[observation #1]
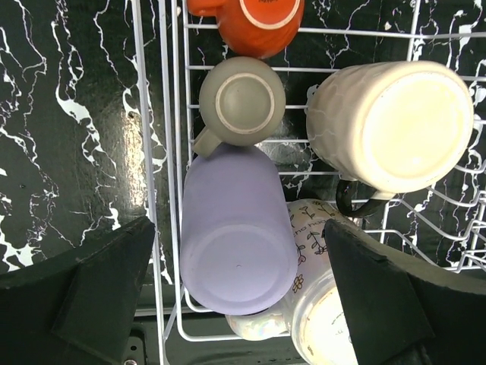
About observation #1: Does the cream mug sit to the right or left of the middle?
right

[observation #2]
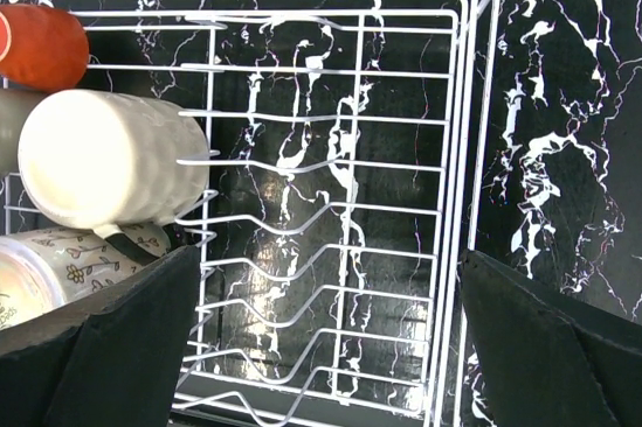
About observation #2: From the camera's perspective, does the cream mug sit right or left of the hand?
left

